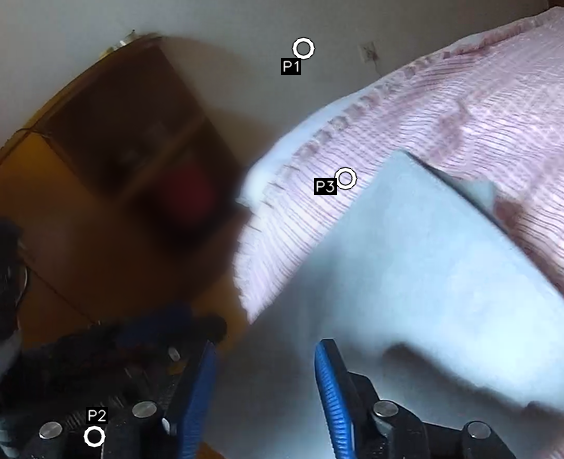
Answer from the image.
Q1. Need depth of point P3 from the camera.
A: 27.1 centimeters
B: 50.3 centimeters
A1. A

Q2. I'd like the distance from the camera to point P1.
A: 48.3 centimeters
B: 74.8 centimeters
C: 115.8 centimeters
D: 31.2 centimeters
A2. C

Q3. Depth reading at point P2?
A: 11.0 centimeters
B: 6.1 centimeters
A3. B

